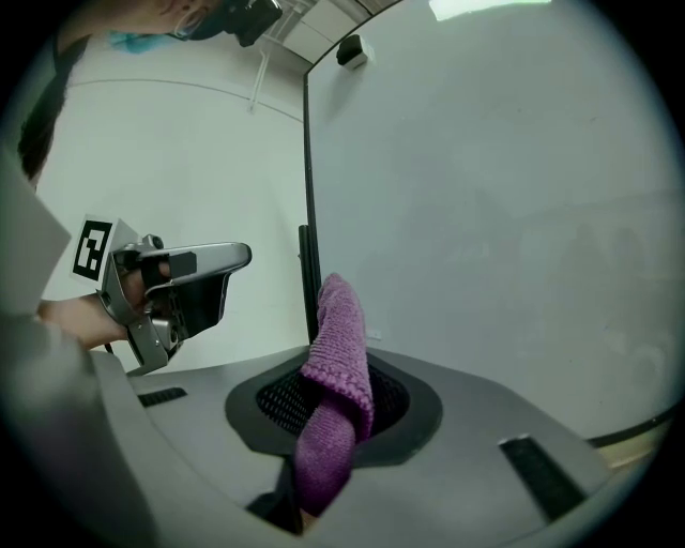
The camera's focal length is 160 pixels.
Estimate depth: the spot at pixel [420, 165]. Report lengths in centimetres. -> About 14.7 cm.
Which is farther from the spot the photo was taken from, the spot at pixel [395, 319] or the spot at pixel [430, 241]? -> The spot at pixel [395, 319].
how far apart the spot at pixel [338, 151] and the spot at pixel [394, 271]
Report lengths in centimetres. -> About 20.9 cm.
